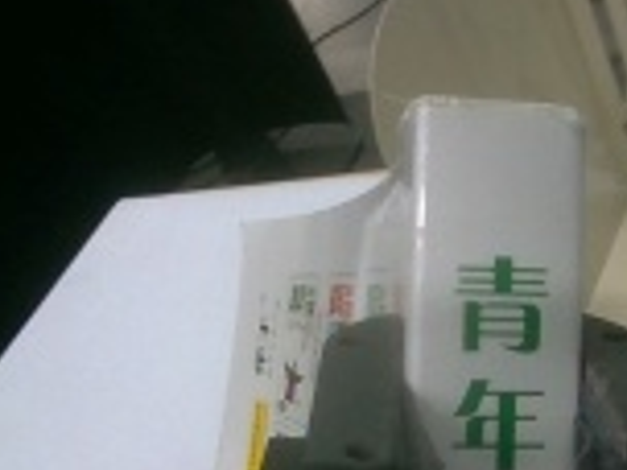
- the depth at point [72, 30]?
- Around 5.4 ft.
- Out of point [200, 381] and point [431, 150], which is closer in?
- Point [431, 150].
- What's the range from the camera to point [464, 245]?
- Around 0.3 ft.
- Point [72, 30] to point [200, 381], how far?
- Around 4.2 ft.
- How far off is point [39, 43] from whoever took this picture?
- Around 5.2 ft.
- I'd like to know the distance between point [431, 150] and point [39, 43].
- Around 5.2 ft.
